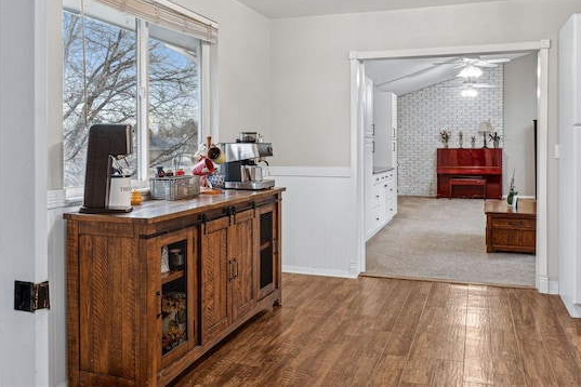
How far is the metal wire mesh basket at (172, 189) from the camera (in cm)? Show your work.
Opposite edges: (149, 189), (200, 186)
Real size ≈ 29.9 cm
Size in pixels = √((200 - 149)² + (189 - 186)²) = 51 px
Focal length ≈ 520 px
Distance = focal length × real size / size in pixels = 520 × 29.9 / 51 = 304.9 cm
